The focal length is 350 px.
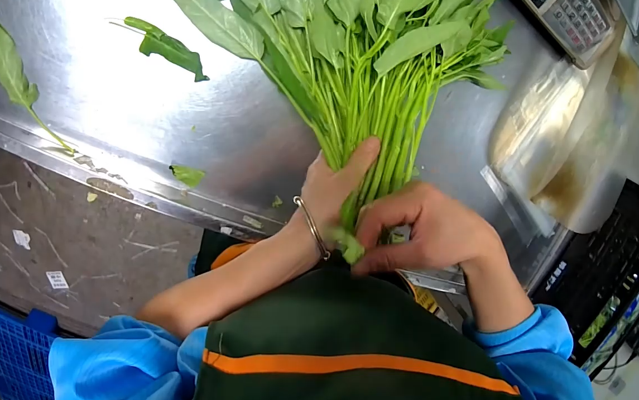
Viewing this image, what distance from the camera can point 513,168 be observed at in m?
0.531

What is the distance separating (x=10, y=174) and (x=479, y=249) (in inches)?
62.25

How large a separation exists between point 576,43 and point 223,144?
0.582 metres

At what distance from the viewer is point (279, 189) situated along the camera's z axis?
449 millimetres

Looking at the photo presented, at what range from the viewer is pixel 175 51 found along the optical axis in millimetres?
333

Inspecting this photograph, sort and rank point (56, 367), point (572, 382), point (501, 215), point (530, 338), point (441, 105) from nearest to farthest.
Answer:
1. point (56, 367)
2. point (572, 382)
3. point (530, 338)
4. point (441, 105)
5. point (501, 215)

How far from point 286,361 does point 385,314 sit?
9.3 centimetres

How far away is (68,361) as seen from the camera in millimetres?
172

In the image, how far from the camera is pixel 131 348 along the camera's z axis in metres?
0.194

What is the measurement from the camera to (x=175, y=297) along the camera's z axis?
0.910 feet

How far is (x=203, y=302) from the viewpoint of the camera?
0.907ft

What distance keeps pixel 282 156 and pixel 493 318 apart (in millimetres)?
310

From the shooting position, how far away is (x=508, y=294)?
0.902 feet

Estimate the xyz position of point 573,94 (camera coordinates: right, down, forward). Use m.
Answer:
(0.493, -0.186, 0.502)

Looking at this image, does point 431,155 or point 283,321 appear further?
point 431,155

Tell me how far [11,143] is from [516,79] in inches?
29.00

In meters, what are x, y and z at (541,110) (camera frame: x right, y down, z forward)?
(0.397, -0.146, 0.501)

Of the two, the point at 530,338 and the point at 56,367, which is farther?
the point at 530,338

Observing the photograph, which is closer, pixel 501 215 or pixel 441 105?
pixel 441 105

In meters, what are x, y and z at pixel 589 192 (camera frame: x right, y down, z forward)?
(0.620, 0.000, 0.607)

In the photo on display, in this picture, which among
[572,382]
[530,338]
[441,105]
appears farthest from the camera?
[441,105]

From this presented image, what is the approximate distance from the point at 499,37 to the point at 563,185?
36.8cm

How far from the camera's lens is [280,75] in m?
0.339
